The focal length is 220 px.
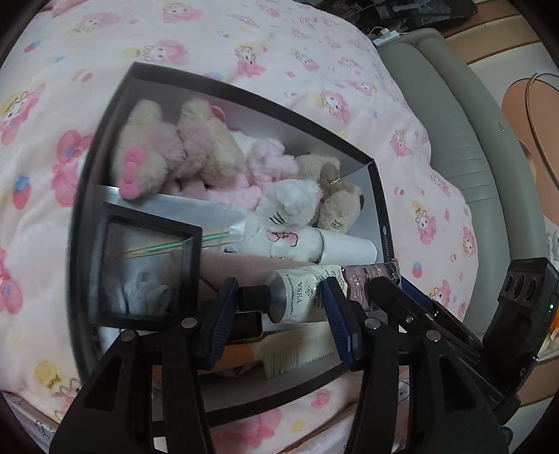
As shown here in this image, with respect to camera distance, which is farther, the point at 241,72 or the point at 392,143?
the point at 392,143

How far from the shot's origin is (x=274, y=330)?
0.529 ft

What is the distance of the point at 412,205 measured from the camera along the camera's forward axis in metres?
0.413

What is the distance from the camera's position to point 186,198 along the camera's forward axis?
138 millimetres

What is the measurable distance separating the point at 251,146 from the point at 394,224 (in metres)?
0.344

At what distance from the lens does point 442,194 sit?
0.455 meters

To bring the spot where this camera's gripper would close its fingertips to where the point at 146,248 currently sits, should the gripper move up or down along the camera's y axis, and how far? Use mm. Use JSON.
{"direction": "up", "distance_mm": 21}

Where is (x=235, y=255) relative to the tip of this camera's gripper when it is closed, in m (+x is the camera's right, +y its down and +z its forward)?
(-0.030, -0.015, 0.022)

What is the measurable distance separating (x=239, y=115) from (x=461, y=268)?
22.89 inches

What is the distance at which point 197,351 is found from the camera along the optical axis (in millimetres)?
65

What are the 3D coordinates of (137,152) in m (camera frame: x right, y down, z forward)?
(-0.087, -0.046, 0.106)

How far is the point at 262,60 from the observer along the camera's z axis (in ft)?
1.067

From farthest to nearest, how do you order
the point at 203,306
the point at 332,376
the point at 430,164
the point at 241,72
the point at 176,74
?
the point at 430,164 → the point at 241,72 → the point at 332,376 → the point at 176,74 → the point at 203,306

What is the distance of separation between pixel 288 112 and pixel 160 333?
7.85 inches

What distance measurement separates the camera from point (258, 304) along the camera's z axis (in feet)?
0.372

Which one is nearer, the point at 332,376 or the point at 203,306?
the point at 203,306

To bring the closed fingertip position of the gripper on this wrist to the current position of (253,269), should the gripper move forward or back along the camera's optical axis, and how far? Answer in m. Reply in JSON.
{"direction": "forward", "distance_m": 0.026}

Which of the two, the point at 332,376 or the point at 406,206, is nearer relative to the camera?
the point at 332,376

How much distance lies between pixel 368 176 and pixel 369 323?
24.2 centimetres

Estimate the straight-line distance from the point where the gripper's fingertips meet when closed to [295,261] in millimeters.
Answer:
51

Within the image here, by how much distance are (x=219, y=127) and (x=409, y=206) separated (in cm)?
42.5

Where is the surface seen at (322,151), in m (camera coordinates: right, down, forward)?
(0.053, -0.090, 0.240)

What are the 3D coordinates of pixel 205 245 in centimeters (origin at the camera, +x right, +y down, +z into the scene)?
(-5.2, 1.3, 15.0)

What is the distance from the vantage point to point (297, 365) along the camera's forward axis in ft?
0.546

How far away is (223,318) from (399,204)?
43.5cm

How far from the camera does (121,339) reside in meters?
0.061

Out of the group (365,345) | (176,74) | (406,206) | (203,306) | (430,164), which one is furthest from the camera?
(430,164)
